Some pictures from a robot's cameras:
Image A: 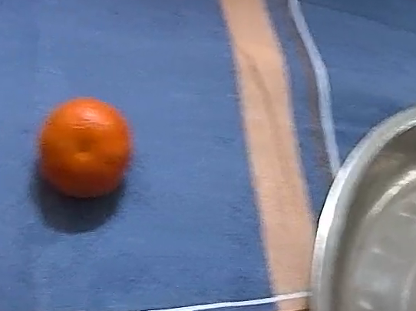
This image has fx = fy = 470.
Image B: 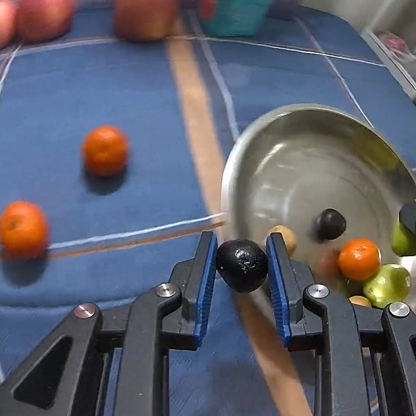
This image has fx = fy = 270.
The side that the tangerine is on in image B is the right.
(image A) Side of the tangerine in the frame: left.
